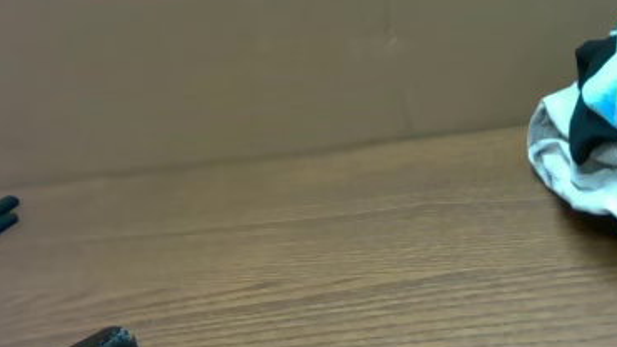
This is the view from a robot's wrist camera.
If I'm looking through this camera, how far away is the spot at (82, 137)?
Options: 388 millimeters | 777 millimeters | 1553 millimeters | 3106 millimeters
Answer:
777 millimeters
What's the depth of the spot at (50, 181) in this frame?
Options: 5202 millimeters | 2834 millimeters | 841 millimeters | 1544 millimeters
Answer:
841 millimeters
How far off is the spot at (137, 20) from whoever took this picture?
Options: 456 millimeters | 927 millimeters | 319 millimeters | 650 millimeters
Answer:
650 millimeters
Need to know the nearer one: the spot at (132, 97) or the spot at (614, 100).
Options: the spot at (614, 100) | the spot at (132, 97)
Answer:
the spot at (614, 100)
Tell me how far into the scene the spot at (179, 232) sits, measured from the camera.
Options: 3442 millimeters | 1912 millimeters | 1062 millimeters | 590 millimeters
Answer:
590 millimeters
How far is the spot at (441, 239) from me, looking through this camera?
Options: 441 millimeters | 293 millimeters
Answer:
441 millimeters
